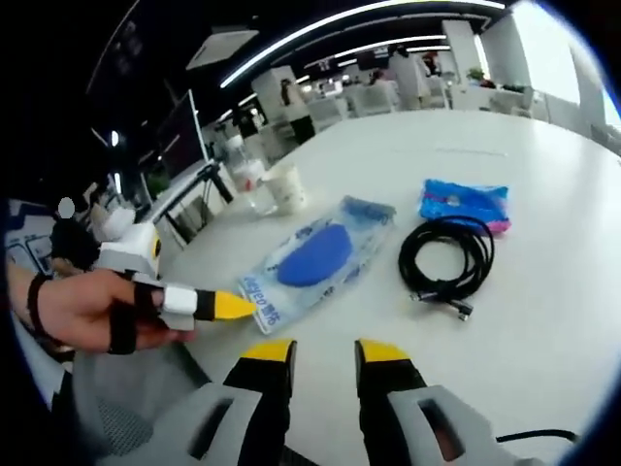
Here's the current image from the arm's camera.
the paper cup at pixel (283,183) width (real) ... 2.1 inches
